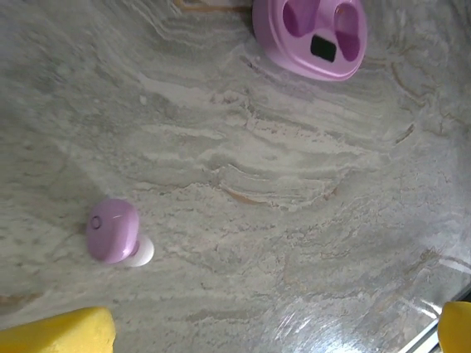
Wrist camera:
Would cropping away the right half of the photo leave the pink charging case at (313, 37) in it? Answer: no
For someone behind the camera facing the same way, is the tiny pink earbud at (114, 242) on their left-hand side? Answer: yes
